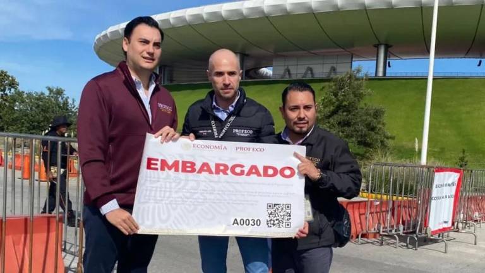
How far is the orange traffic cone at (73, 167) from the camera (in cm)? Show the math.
Edge pixels: (72, 158), (73, 177)
Real size ≈ 25.1 cm
Size in pixels = √((73 - 72)² + (177 - 158)²) = 19 px
Focal length ≈ 410 px
Distance = focal length × real size / size in pixels = 410 × 25.1 / 19 = 541.6 cm
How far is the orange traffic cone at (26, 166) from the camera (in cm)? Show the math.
Edge pixels: (26, 154), (25, 179)
Real size ≈ 29.0 cm
Size in pixels = √((26 - 25)² + (179 - 154)²) = 25 px
Distance = focal length × real size / size in pixels = 410 × 29.0 / 25 = 475.6 cm
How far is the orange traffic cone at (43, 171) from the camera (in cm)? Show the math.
Edge pixels: (41, 160), (43, 181)
Real size ≈ 30.9 cm
Size in pixels = √((43 - 41)² + (181 - 160)²) = 21 px
Distance = focal length × real size / size in pixels = 410 × 30.9 / 21 = 603.3 cm
